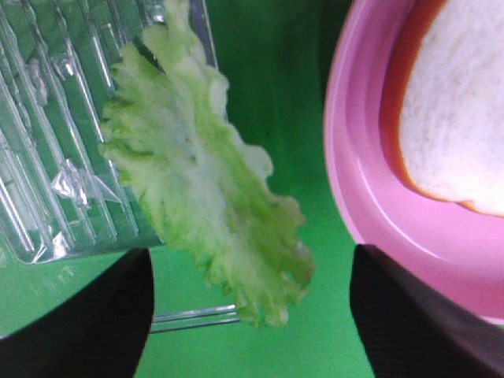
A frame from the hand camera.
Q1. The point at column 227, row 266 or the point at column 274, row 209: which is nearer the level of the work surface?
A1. The point at column 227, row 266

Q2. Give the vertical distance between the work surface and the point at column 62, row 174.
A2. 0.0 centimetres

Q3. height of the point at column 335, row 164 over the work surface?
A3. 3.2 centimetres

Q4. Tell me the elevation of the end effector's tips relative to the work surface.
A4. 7.0 centimetres

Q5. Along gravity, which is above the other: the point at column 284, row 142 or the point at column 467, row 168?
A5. The point at column 467, row 168

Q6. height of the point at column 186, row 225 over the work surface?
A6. 2.2 centimetres

